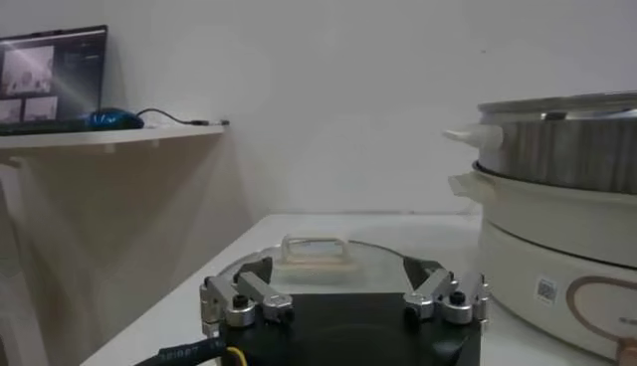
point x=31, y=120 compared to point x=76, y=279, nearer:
point x=31, y=120
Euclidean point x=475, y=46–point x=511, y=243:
473 millimeters
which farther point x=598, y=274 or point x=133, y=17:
point x=133, y=17
